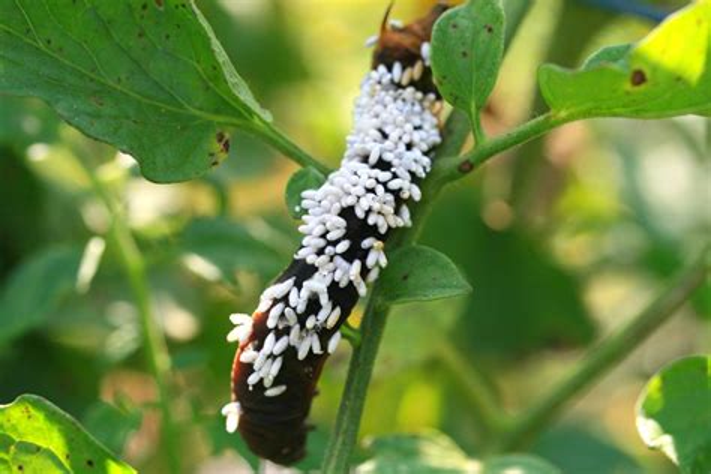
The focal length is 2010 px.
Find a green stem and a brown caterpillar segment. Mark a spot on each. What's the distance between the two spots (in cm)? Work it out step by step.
Green stem: at (498, 146), depth ≈ 29.5 cm
Brown caterpillar segment: at (335, 248), depth ≈ 29.5 cm
Difference in the image plane ≈ 2.8 cm
Depth difference = 29.5 - 29.5 = 0.0 cm
Straight-line distance = √(difference in the image plane² + depth difference²) = √(2.8² + 0.0²) = 2.8 cm
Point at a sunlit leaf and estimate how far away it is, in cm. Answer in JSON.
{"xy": [420, 276], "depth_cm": 29.3}
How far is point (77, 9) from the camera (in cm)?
30.3
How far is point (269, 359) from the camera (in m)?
0.29
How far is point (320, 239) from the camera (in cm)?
29.6
